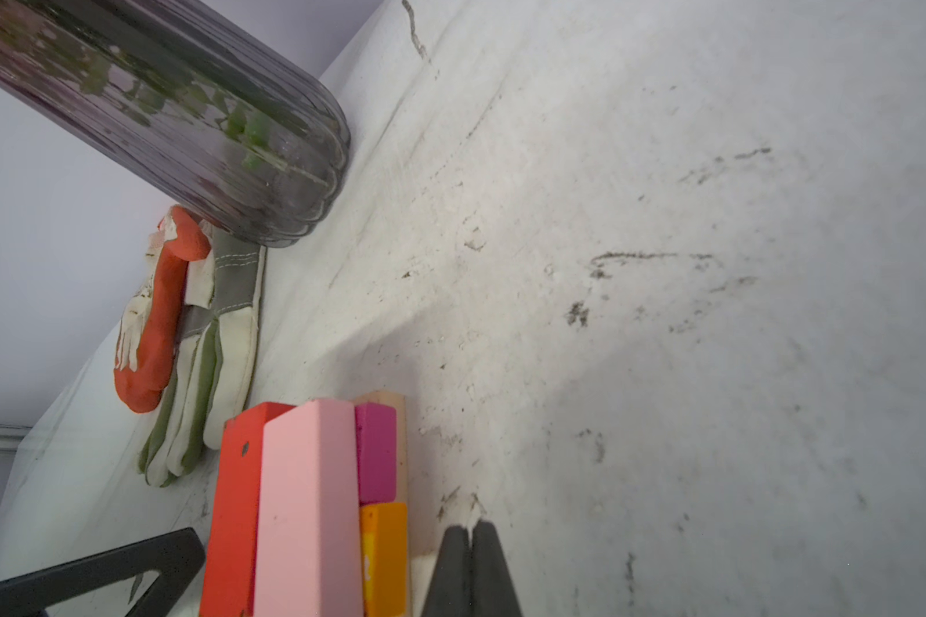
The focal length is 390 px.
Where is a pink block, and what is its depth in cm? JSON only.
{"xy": [308, 605], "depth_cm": 10.0}
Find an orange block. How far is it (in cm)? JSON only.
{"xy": [382, 516], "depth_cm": 11.9}
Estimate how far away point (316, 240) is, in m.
0.237
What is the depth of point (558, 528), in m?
0.111
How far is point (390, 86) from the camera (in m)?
0.236
